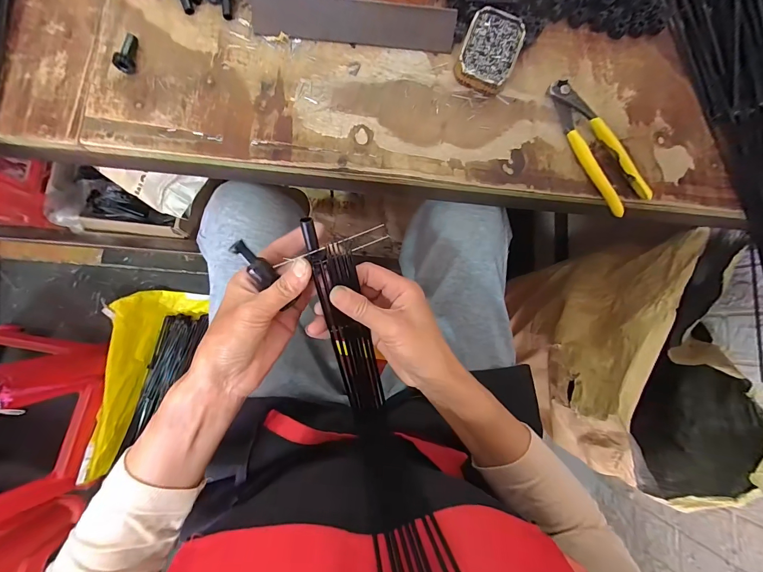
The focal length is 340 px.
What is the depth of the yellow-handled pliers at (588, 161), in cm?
37.5
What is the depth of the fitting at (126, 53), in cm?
33.8
